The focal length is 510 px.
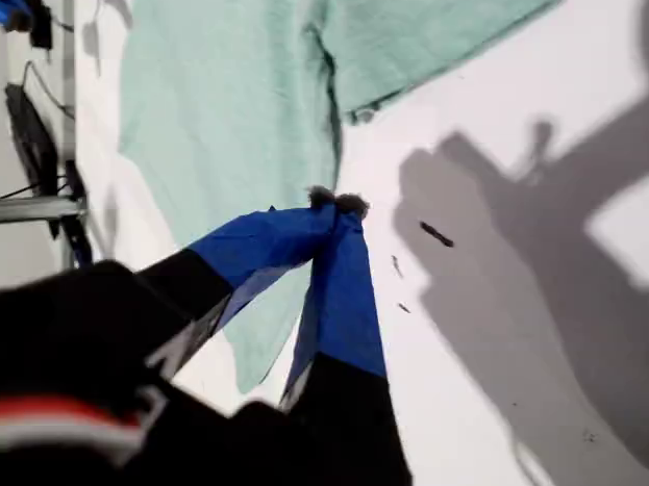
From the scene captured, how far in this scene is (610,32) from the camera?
0.466ft

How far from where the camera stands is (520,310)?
0.569 ft

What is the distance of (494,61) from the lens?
17.1 centimetres

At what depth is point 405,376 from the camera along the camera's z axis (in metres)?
0.218

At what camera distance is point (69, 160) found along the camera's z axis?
599 millimetres

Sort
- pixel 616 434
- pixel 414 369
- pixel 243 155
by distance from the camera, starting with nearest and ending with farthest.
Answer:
pixel 616 434 < pixel 414 369 < pixel 243 155

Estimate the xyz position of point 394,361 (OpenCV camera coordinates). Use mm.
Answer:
(30, 52, 223)

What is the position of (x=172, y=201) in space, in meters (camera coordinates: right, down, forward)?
(-0.114, -0.031, 0.382)

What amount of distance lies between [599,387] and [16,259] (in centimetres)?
100.4

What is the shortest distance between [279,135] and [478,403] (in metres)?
0.156

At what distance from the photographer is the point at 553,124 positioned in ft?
0.517

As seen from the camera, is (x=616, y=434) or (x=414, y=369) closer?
(x=616, y=434)

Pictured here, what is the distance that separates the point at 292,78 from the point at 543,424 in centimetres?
17.7

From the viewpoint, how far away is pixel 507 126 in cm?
16.9

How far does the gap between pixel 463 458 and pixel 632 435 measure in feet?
0.219

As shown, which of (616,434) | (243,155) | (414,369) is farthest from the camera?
(243,155)

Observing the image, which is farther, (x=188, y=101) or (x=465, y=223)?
(x=188, y=101)

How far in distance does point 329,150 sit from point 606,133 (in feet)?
0.386

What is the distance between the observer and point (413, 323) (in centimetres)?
21.1

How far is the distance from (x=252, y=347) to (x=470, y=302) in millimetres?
165

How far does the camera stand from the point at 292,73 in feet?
0.786

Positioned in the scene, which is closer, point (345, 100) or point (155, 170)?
point (345, 100)

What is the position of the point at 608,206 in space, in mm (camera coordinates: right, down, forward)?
(82, -10, 149)
